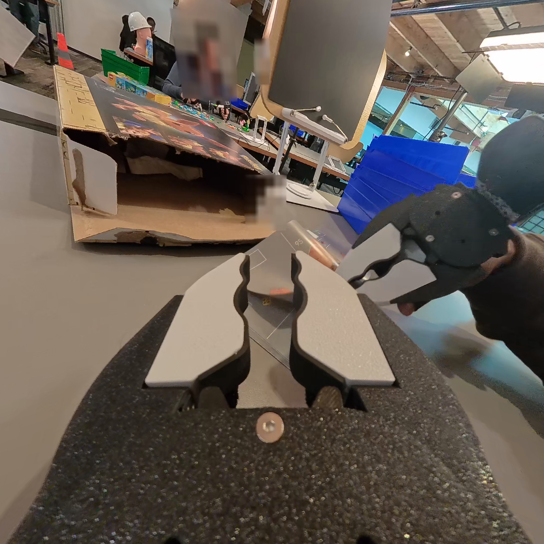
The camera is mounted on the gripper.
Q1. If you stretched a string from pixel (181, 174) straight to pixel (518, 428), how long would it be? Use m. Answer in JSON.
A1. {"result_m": 0.559}

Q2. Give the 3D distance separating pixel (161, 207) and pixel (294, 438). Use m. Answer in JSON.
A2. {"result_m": 0.321}

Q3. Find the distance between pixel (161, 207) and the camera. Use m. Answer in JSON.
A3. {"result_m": 0.304}

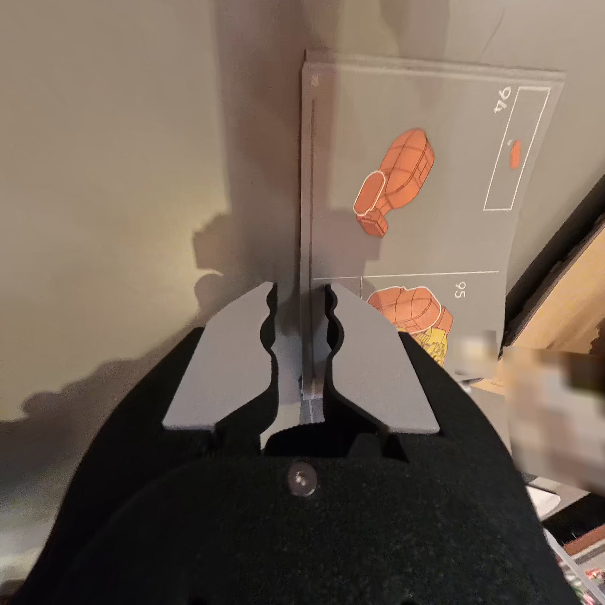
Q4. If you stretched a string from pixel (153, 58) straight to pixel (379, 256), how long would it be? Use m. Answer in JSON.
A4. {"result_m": 0.130}

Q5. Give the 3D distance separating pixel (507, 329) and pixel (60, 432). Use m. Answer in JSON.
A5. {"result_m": 0.313}

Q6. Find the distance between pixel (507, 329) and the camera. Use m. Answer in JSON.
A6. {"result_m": 0.182}

